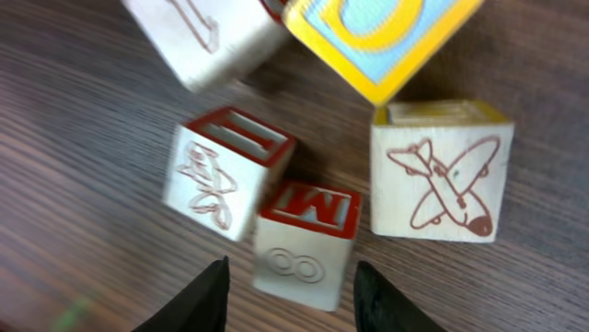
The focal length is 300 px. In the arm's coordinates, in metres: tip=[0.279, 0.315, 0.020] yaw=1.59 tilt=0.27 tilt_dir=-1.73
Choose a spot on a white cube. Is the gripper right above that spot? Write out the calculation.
White cube: at (440, 141)
Spot straight below the gripper: (290, 275)
Gap right in the picture ≈ 0.035 m
Gap up in the picture ≈ 0.047 m
Picture right, in the arm's axes = (cos(yaw), sin(yaw)) = (cos(1.59), sin(1.59)) = (-0.019, 1.000)
Picture up, in the arm's axes = (-sin(yaw), cos(yaw)) = (-1.000, -0.019)
Move = gap right × picture right + gap up × picture up = 0.035 × (-0.019, 1.000) + 0.047 × (-1.000, -0.019) = (-0.048, 0.034) m
Goal = tip + move = (0.279, 0.315) + (-0.048, 0.034) = (0.231, 0.349) m
Distance to move = √((-0.048)² + 0.034²) = 0.059 m
Lined up (within 0.02 m)? 0.059 ≥ 0.02, so no
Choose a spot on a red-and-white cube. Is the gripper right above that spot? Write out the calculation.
Red-and-white cube: at (307, 219)
Spot straight below the gripper: (290, 275)
Gap right in the picture ≈ 0.003 m
Gap up in the picture ≈ 0.019 m
Picture right, in the arm's axes = (cos(yaw), sin(yaw)) = (cos(1.59), sin(1.59)) = (-0.019, 1.000)
Picture up, in the arm's axes = (-sin(yaw), cos(yaw)) = (-1.000, -0.019)
Move = gap right × picture right + gap up × picture up = 0.003 × (-0.019, 1.000) + 0.019 × (-1.000, -0.019) = (-0.019, 0.003) m
Goal = tip + move = (0.279, 0.315) + (-0.019, 0.003) = (0.260, 0.318) m
Distance to move = √((-0.019)² + 0.003²) = 0.019 m
Lined up (within 0.02 m)? 0.019 < 0.02, so yes
